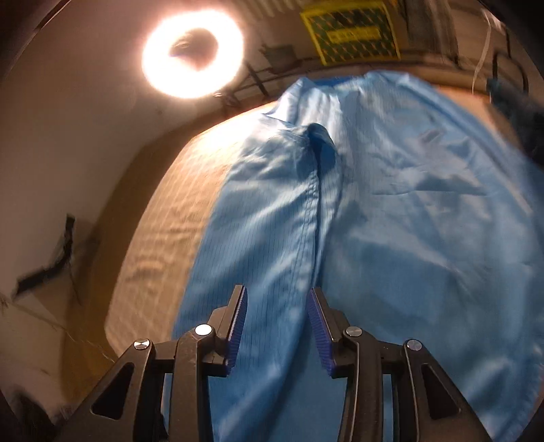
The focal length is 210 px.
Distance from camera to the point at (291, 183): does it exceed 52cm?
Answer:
No
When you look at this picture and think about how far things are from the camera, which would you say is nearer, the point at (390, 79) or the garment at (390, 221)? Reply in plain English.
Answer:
Comparing the point at (390, 79) with the garment at (390, 221), the nearer to the camera is the garment at (390, 221).
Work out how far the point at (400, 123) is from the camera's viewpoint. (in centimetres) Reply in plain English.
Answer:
Along the camera's viewing axis, the point at (400, 123) is 21.8cm out.
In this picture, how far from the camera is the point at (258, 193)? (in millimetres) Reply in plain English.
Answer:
The z-distance from the camera to the point at (258, 193) is 262mm.
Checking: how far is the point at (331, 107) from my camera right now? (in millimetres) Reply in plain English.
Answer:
The point at (331, 107) lies at roughly 291mm from the camera.
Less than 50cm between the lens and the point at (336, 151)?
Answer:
Yes
